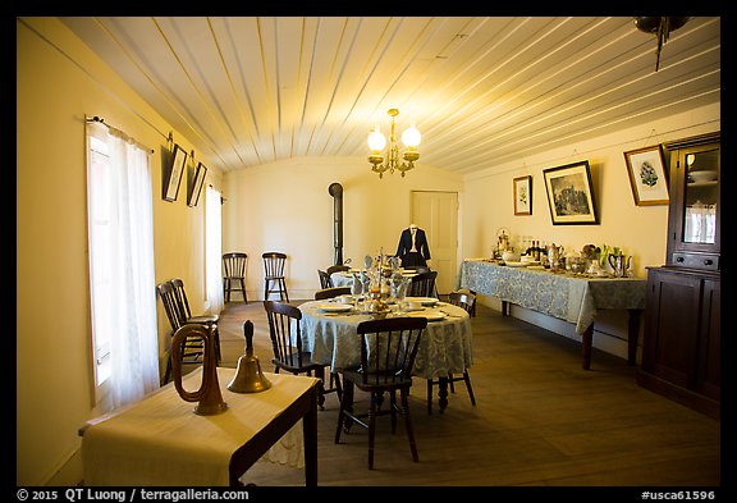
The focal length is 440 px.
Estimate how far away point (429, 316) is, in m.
3.158
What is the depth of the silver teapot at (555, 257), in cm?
547.7
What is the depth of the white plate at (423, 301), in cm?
367.6
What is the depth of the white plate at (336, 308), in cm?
332.6
